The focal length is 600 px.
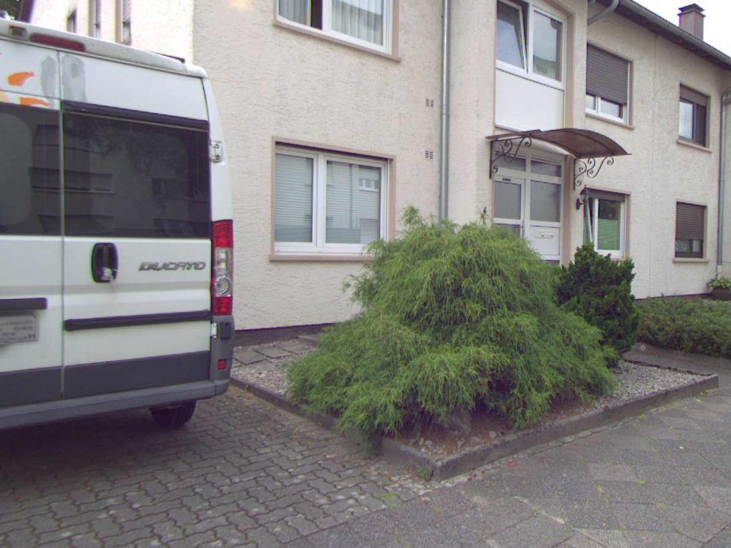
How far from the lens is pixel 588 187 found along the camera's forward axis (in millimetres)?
11673

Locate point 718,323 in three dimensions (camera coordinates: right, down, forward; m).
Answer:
(4.50, 0.60, 7.35)

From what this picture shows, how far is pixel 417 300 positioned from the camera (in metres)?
4.48

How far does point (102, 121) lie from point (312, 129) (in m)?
4.35

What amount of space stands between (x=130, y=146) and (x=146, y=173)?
7.0 inches

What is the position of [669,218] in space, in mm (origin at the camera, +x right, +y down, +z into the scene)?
(7119, -1265, 13565)

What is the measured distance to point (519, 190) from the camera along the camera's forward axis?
9.53m

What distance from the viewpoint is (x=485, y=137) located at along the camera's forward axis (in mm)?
8687

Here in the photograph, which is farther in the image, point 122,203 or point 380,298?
point 380,298

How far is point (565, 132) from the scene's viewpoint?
9913mm

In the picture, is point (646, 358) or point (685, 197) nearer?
point (646, 358)

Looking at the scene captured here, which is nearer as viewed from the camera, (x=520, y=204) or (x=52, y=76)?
(x=52, y=76)

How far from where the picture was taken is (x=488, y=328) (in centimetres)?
432

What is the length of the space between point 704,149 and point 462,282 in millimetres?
13094

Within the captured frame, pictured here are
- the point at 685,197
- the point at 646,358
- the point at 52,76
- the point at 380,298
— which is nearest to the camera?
the point at 52,76

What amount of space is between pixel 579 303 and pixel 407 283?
2316 millimetres

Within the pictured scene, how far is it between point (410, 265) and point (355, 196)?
3855mm

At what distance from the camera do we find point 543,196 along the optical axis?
10599 mm

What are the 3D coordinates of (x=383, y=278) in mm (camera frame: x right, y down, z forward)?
(162, 37, 5092)

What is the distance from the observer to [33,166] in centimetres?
338

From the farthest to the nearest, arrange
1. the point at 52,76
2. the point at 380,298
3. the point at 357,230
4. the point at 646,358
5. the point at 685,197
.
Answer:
the point at 685,197 → the point at 357,230 → the point at 646,358 → the point at 380,298 → the point at 52,76

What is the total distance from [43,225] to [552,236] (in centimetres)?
822

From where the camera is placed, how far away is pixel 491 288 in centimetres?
448
